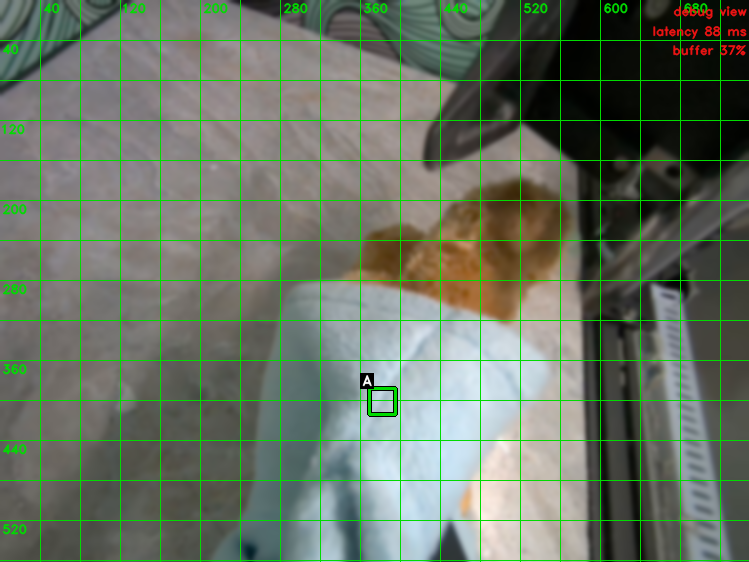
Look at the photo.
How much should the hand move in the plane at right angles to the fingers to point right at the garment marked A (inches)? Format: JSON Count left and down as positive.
{"left_in": 0.0, "down_in": -1.5}
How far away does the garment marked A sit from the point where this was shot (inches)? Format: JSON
{"estimate_in": 2.7}
